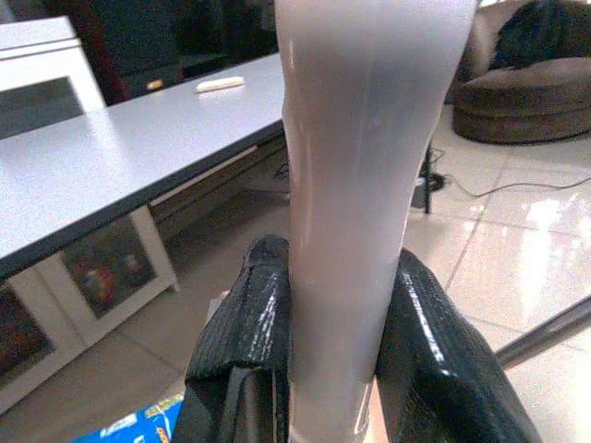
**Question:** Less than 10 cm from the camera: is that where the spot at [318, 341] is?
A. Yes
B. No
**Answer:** A

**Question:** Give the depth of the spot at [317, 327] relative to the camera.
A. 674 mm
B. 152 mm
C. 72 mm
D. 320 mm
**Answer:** C

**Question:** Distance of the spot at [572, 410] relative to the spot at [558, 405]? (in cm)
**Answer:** 2.3 cm

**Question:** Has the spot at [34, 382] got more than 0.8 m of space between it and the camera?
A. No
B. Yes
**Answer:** B

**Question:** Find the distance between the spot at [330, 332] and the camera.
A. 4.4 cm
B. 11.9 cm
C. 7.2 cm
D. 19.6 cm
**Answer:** C

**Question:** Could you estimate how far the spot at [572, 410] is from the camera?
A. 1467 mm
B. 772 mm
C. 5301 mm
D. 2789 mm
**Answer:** B

